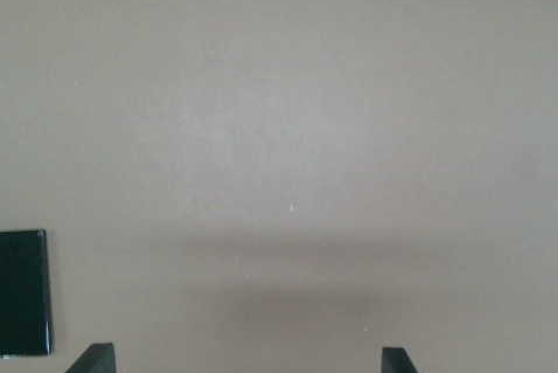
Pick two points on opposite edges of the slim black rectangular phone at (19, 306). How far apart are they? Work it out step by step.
True size ≈ 15.6 cm
Edges: (15, 231), (22, 355)
Apparent size = sqrt((22 - 15)^2 + (355 - 231)^2) = 124 px
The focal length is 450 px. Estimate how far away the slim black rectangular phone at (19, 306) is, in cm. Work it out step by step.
Depth = focal length * true size / apparent size = 450 * 15.6 / 124 = 56.6 cm
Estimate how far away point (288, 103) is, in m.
0.561
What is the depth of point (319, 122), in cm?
56.3
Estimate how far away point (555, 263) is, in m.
0.571
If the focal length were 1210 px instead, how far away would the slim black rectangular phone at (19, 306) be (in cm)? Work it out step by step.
Depth = focal length * true size / apparent size = 1210 * 15.6 / 124 = 152.2 cm
